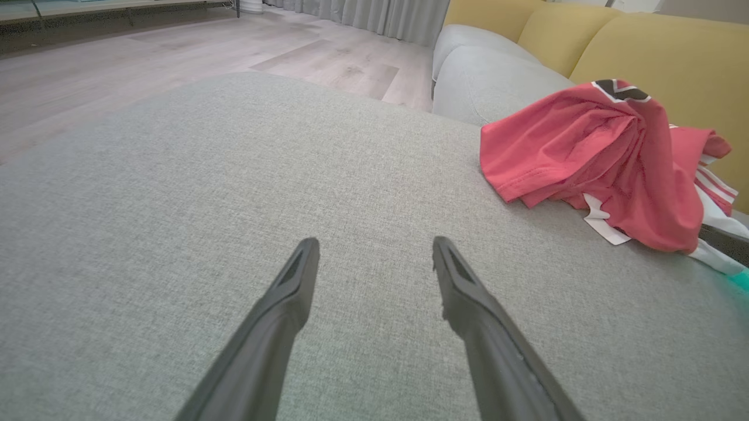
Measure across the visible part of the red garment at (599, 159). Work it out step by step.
True span ~ 10.8 cm
Edge pixels: (584, 208), (624, 82)
Span in pixels = sqrt((624 - 584)**2 + (208 - 82)**2) = 132 px
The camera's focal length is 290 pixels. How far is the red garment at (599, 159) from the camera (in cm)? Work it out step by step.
Depth = focal length * true span / span in pixels = 290 * 10.8 / 132 = 23.7 cm
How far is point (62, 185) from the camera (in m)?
0.186
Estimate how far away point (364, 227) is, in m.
0.201
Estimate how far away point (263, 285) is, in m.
0.160
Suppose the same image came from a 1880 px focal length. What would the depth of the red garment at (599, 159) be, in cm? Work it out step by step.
Depth = focal length * true span / span in pixels = 1880 * 10.8 / 132 = 153.8 cm
